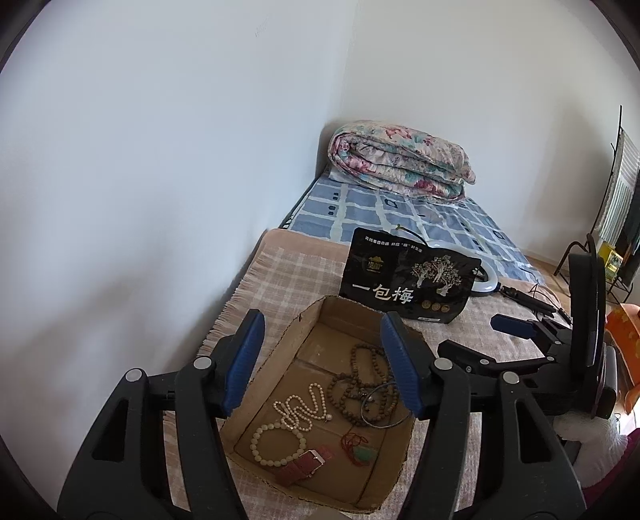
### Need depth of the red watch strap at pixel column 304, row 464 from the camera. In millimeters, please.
160 millimetres

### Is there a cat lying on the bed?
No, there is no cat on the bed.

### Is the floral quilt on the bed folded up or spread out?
The floral quilt is folded up.

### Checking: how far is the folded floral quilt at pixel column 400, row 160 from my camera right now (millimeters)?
1052 millimetres

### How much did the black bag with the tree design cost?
The photo can't show what the black bag cost.

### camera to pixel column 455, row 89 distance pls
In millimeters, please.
1149 millimetres

